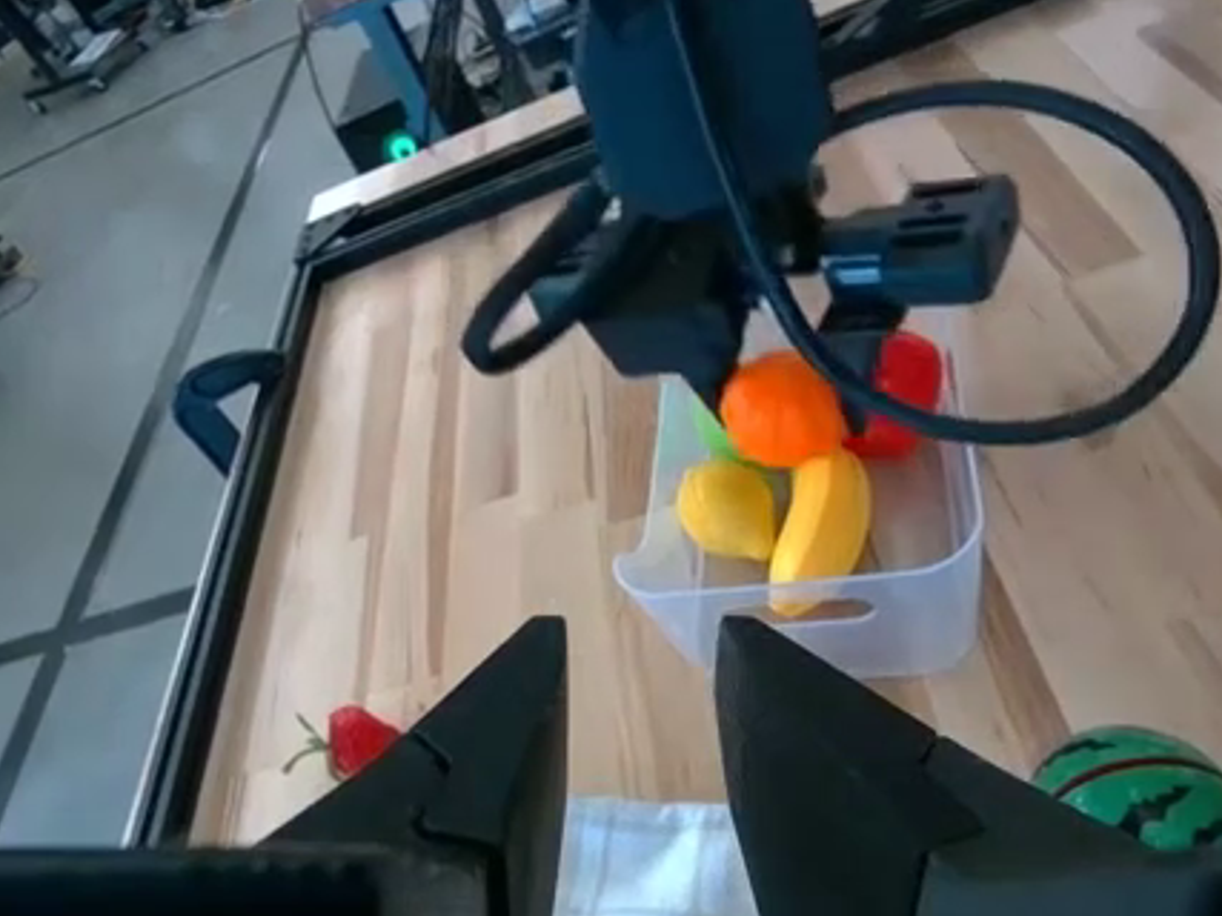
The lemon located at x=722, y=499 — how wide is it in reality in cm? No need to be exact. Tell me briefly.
For the lemon located at x=722, y=499, the width is 4 centimeters.
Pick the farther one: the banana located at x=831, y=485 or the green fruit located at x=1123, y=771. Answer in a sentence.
Of the banana located at x=831, y=485 and the green fruit located at x=1123, y=771, the camera is farther from the banana.
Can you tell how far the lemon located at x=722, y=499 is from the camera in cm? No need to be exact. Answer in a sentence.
Along the camera's viewing axis, the lemon located at x=722, y=499 is 41 centimeters out.
